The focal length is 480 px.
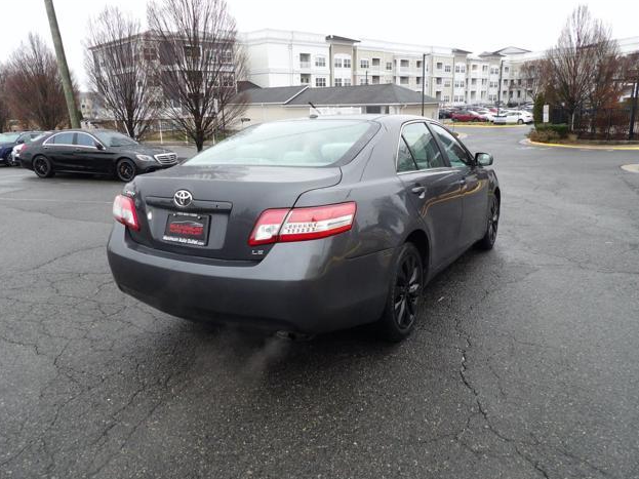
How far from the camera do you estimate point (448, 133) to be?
4677 millimetres

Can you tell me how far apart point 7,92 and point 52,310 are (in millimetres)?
35804

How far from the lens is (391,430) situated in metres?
2.49

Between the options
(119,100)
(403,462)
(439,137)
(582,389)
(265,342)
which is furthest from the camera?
(119,100)

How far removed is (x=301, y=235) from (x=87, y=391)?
163 cm

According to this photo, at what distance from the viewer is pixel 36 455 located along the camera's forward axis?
2338mm

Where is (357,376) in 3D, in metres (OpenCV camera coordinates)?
(0.24, 0.85, 3.00)

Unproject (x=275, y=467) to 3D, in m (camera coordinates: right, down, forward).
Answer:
(-0.21, 1.06, 2.25)

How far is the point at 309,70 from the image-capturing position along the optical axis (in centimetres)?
7046

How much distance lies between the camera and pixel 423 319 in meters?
3.82

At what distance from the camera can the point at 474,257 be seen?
5.41 m

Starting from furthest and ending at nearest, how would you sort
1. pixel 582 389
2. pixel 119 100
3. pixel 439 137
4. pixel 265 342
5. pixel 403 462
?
1. pixel 119 100
2. pixel 439 137
3. pixel 265 342
4. pixel 582 389
5. pixel 403 462

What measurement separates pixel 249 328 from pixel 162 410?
0.67 meters

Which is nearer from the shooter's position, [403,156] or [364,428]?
[364,428]

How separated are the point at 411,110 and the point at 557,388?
4801 cm

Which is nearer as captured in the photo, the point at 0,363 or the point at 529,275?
the point at 0,363

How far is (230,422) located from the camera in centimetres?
257

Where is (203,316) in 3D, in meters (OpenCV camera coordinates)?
(-0.67, 0.44, 2.78)

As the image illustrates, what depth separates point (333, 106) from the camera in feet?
152

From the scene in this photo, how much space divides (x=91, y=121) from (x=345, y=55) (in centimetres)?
5517

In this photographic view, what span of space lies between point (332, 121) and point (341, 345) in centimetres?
177

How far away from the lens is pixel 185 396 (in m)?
2.82

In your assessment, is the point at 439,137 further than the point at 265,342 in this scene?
Yes
